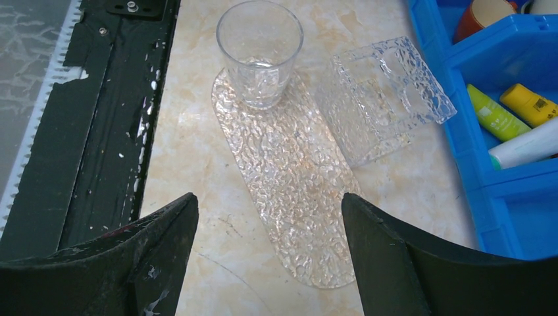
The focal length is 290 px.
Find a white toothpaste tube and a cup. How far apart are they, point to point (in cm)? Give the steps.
White toothpaste tube: pixel (533, 146), depth ~ 32.1 cm
Cup: pixel (260, 35), depth ~ 32.4 cm
Difference in the image plane ~ 33.6 cm
Depth difference = 32.4 - 32.1 = 0.3 cm
Total distance = sqrt(difference in the image plane**2 + depth difference**2) = sqrt(33.6**2 + 0.3**2) = 33.6 cm
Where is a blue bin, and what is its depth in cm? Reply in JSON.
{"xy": [506, 56], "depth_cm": 31.1}
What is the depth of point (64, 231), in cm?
28.1
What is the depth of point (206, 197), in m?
0.31
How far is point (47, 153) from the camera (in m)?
0.30
